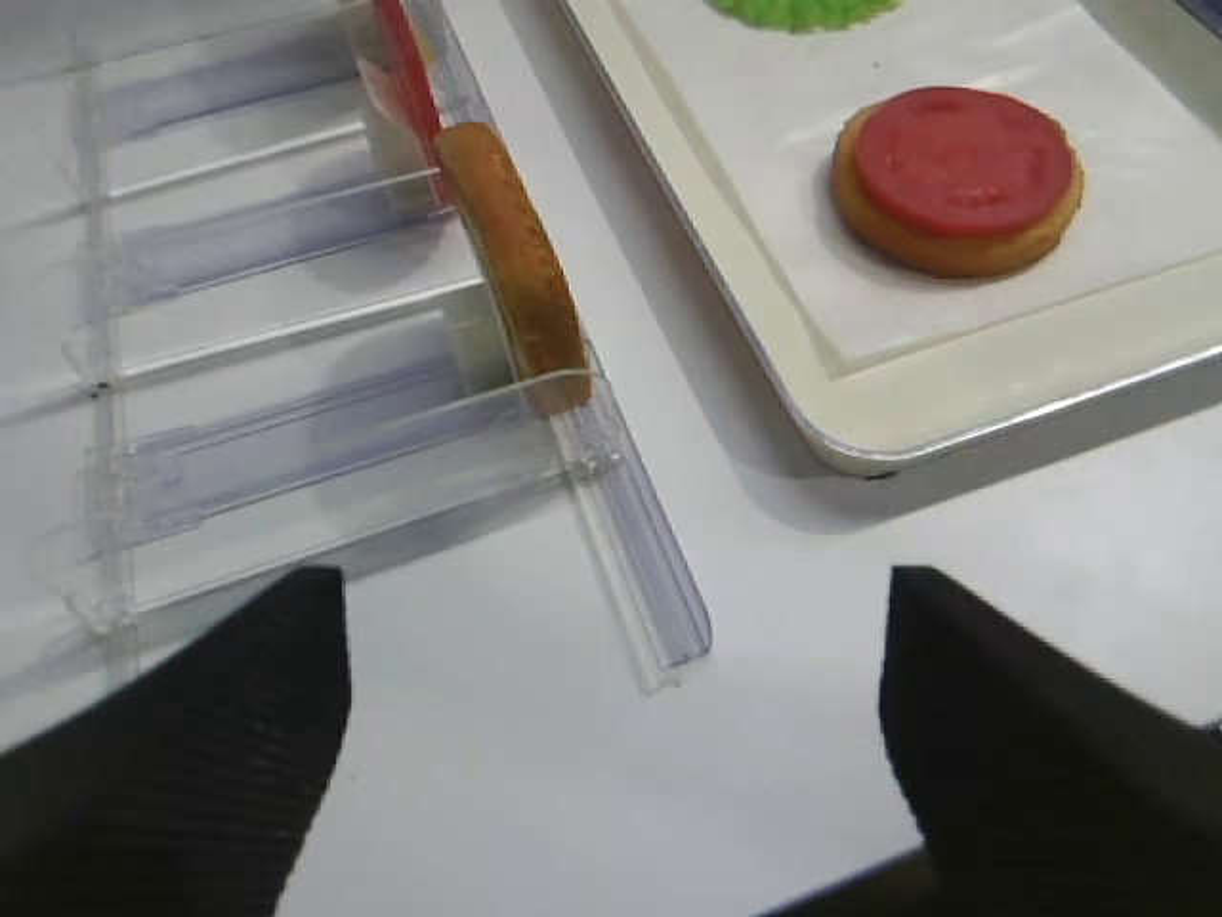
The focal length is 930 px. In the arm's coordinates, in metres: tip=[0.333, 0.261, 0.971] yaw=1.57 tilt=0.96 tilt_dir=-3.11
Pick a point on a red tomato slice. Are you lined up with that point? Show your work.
Red tomato slice: at (957, 161)
Going straight down, the gripper lands at: (638, 851)
Gap right in the picture ~ 0.133 m
Gap up in the picture ~ 0.247 m
Picture right, in the arm's axes = (cos(yaw), sin(yaw)) = (cos(1.57), sin(1.57)) = (0.001, 1.000)
Picture up, in the arm's axes = (-sin(yaw), cos(yaw)) = (-1.000, 0.001)
Move = gap right * picture right + gap up * picture up = 0.133 * (0.001, 1.000) + 0.247 * (-1.000, 0.001) = (-0.247, 0.133) m
Target = tip + move = (0.333, 0.261) + (-0.247, 0.133) = (0.086, 0.394) m
Length of the move = sqrt((-0.247)**2 + 0.133**2) = 0.281 m
Lined up (within 0.02 m)? 0.281 >= 0.02, so no
